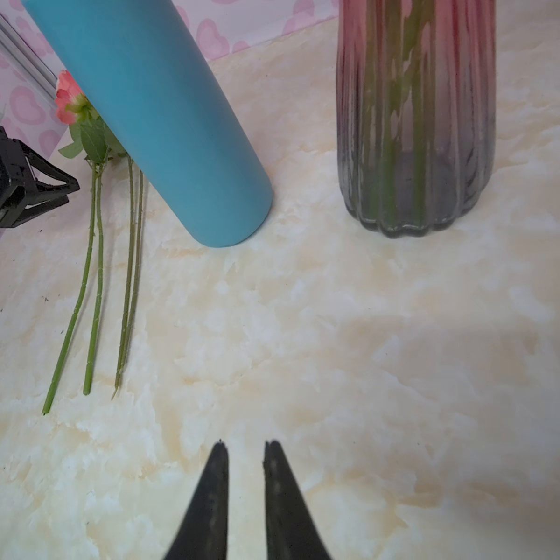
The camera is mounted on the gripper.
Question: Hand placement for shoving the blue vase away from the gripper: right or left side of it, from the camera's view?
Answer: right

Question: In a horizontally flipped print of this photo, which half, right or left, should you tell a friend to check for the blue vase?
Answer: right

